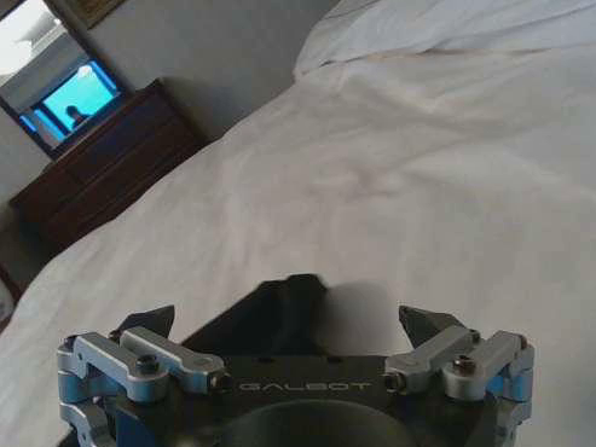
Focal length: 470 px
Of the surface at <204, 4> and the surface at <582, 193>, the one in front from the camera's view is the surface at <582, 193>.
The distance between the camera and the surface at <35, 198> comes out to 8.7 feet.
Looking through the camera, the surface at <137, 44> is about 9.7 feet away.
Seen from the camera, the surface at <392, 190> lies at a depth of 1.5 feet.
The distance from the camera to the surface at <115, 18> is 9.5 feet.
